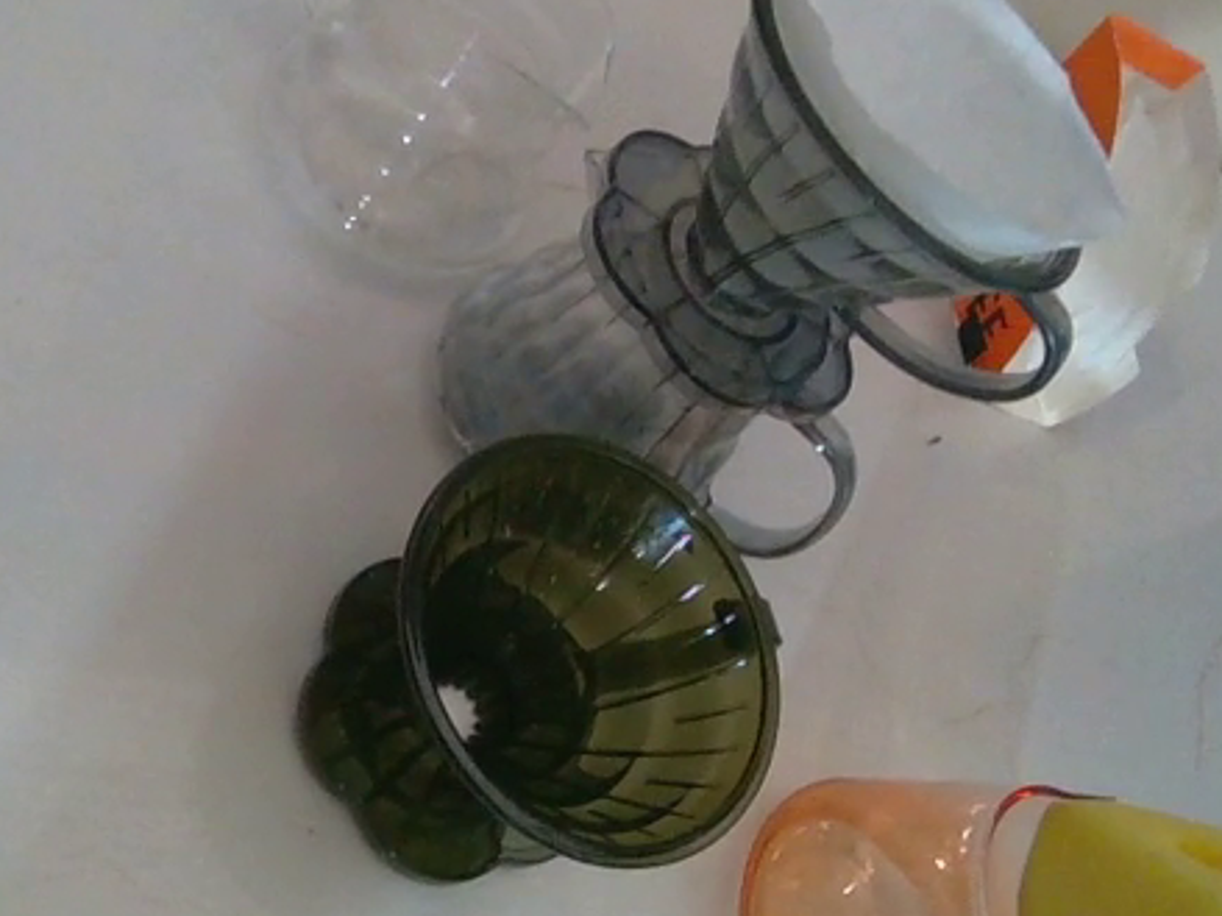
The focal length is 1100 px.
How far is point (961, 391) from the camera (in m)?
0.278
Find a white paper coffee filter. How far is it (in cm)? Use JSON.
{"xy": [919, 68], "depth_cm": 24.2}
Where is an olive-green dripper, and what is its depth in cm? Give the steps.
Location: (544, 686)
Edges: (392, 863), (708, 522)
Apparent size = sqrt((708 - 392)^2 + (863 - 522)^2) = 465 px
Real size ≈ 12.2 cm
Distance from the camera = focal length * real size / apparent size = 1100 * 12.2 / 465 = 28.9 cm
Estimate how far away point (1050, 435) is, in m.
0.547
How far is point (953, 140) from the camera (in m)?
0.234
